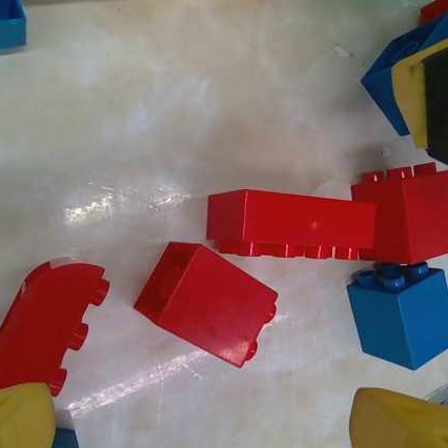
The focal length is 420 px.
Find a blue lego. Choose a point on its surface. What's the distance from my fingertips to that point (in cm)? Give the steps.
Where the fingertips would meet: pixel (202, 406), depth ~ 9.4 cm
Blue lego: pixel (401, 304), depth ~ 18.2 cm
Forward = object depth - fingertip depth = 18.2 - 9.4 = 8.8 cm
Right of the fingertips ~ 8.8 cm
Down from the fingertips ~ -1.3 cm
Distance = sqrt(forward**2 + right**2 + down**2) = sqrt(8.8**2 + 8.8**2 + (-1.3)**2) = 12.5 cm
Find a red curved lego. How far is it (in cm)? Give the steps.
Pixel: (43, 325)
Edge pixels: (6, 316), (76, 350)
Span in pixels = sqrt((76 - 6)**2 + (350 - 316)**2) = 78 px
True span ~ 2.4 cm
Depth = focal length * true span / span in pixels = 420 * 2.4 / 78 = 12.9 cm
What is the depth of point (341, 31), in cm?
19.9
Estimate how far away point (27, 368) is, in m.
0.123
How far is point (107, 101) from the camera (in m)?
0.158
